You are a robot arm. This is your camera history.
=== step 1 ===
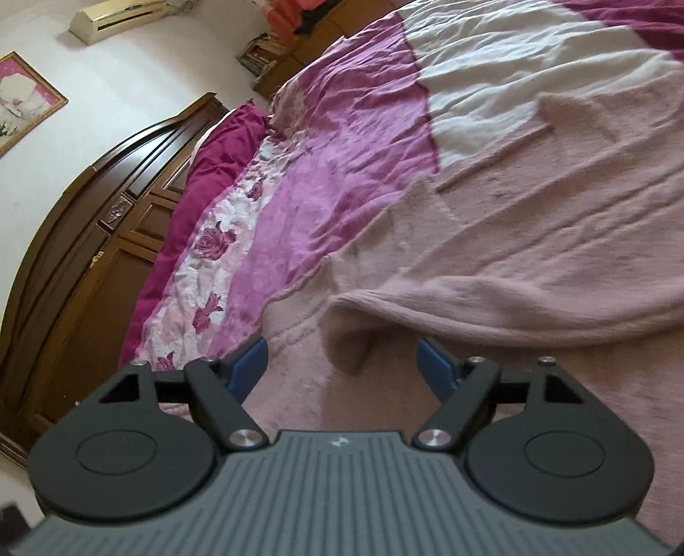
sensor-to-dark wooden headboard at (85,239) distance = 942 mm
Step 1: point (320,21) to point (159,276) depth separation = 982 mm
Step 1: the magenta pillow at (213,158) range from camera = 1032 mm
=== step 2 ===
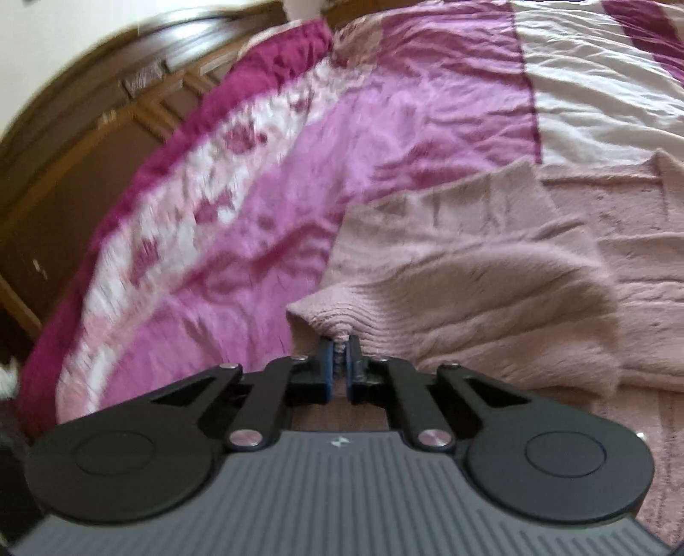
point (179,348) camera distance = 313 mm
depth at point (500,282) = 145 mm
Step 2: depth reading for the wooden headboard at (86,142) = 708 mm
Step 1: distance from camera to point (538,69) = 253 mm
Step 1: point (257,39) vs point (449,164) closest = Point (449,164)
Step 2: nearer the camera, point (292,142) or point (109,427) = Point (109,427)
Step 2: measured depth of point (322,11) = 1818 mm
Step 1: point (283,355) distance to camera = 312 mm
